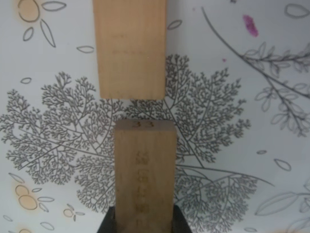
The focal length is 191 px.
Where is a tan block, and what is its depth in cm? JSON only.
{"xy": [144, 165], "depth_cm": 7.5}
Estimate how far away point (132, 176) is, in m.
0.08
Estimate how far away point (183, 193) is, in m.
0.10
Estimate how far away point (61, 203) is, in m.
0.11
